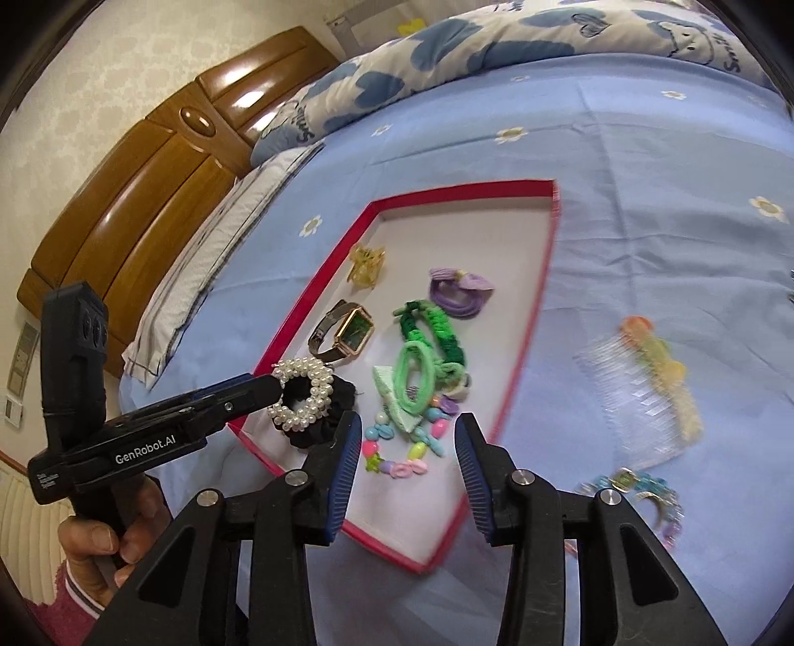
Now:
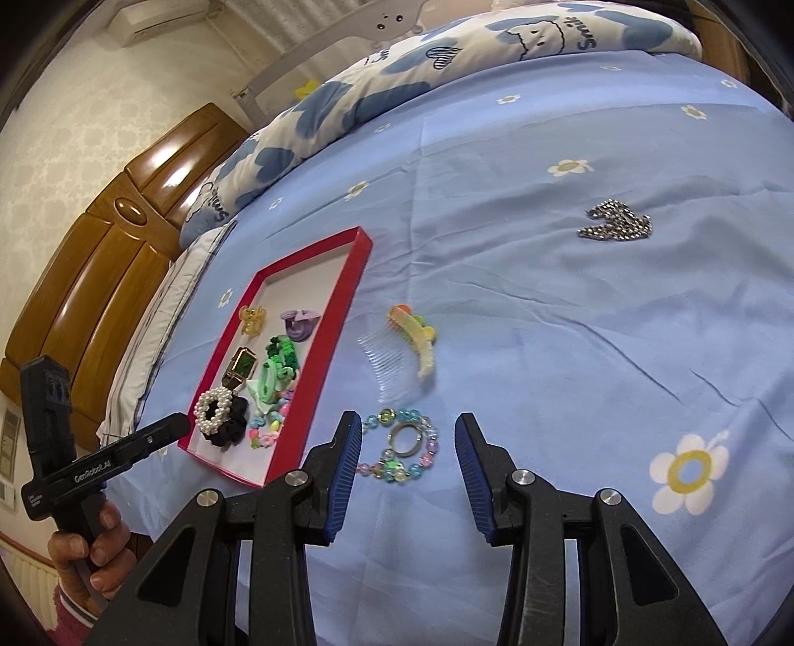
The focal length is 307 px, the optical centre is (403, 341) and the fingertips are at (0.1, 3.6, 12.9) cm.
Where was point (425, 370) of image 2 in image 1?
[690, 430]
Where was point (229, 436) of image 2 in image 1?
[320, 438]
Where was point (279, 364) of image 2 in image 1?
[432, 351]
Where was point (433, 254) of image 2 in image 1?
[659, 254]
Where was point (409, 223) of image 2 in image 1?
[614, 199]
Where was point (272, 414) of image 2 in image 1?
[417, 431]
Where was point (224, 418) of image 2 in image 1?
[320, 413]
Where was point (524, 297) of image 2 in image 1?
[761, 357]
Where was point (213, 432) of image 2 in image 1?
[297, 429]
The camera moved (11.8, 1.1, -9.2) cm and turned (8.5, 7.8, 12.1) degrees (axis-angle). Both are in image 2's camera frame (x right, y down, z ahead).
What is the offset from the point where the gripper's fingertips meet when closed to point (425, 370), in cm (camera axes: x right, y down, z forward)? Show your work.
Same point in image 1: (690, 430)
Lens distortion: too large to triangulate
Estimated depth ≈ 21.1 cm
Right of the camera = (x − centre x) × depth ÷ focal length = (425 − 403) × 21.1 ÷ 307 = 1.5 cm
Down from the camera = (y − centre y) × depth ÷ focal length = (370 − 341) × 21.1 ÷ 307 = 2.0 cm
Offset = (right, down, depth) − fingertips = (1.5, 2.0, 21.1) − (0.1, 3.6, 12.9) = (1.4, -1.6, 8.2) cm
Is that point where the fingertips would close? no
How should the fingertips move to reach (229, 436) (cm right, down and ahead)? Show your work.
Same point in image 1: (320, 438)
Lens distortion: too large to triangulate
Estimated depth ≈ 26.5 cm
Right of the camera ≈ -17.8 cm
Down from the camera ≈ 9.7 cm
Offset = (right, down, depth) − fingertips = (-17.8, 9.7, 26.5) − (0.1, 3.6, 12.9) = (-17.9, 6.1, 13.6) cm
Is that point where the fingertips would close? no
